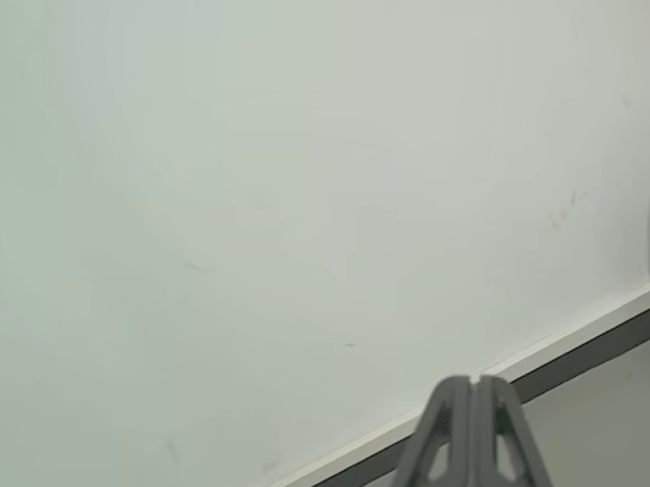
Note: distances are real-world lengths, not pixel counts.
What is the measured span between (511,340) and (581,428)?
133 mm

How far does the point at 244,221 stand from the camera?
707 millimetres

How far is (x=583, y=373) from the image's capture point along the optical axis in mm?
747

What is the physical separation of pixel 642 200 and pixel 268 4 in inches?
16.04

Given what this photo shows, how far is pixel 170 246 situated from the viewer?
0.73 m

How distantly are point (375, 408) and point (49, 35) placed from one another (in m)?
0.50

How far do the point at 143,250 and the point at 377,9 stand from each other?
0.34 metres

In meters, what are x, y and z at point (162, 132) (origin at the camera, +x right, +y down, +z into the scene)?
(-0.148, -0.100, 0.677)

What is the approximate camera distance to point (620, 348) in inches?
28.57

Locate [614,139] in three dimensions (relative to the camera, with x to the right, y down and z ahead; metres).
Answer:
(0.286, -0.109, 0.627)

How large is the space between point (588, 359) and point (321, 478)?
1.262 feet

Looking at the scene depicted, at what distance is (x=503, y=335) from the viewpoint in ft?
2.42

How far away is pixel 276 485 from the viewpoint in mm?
866

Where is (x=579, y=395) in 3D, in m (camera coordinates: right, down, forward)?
(0.301, 0.179, 0.725)

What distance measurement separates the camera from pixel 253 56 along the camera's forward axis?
637mm

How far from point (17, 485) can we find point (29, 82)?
1.736 ft

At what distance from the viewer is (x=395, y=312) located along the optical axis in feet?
2.42

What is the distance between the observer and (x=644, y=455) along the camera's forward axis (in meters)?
0.59
